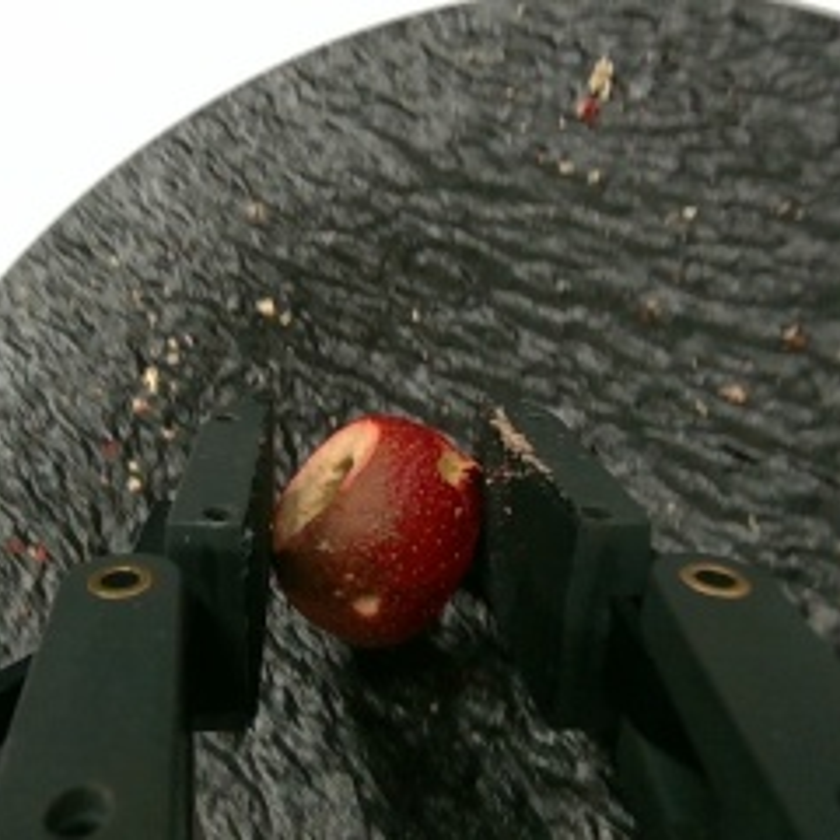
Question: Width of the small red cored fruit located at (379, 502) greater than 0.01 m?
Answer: yes

